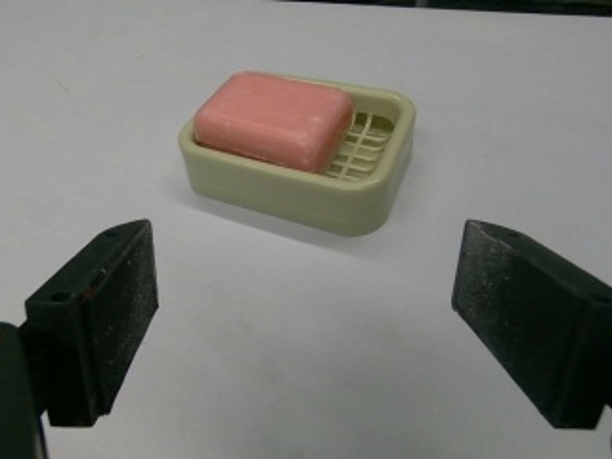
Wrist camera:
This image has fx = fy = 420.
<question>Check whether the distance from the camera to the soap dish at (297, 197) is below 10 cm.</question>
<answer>Nope.</answer>
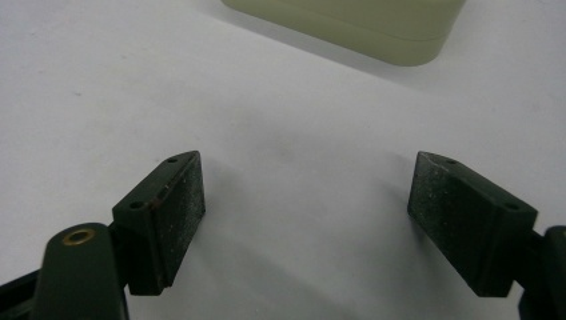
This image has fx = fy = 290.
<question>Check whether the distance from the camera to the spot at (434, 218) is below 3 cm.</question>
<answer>Nope.</answer>
